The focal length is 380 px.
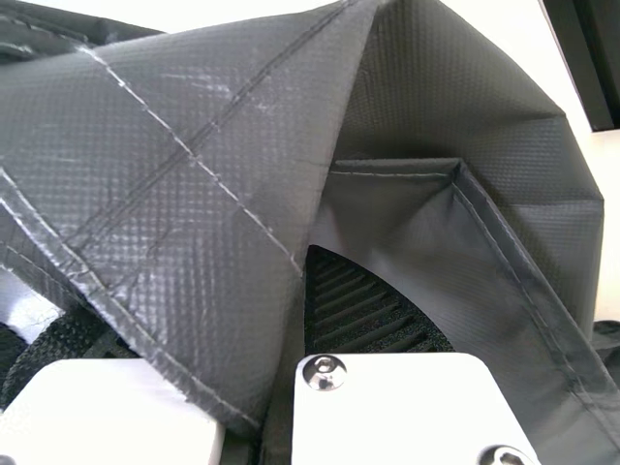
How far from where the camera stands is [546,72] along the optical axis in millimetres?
307

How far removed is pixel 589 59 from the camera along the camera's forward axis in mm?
282

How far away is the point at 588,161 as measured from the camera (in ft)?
1.099

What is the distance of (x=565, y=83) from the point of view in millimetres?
309

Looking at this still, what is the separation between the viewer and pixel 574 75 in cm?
29.8

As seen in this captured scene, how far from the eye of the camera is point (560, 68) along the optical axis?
299mm

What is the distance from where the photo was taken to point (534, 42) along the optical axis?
28.8 cm
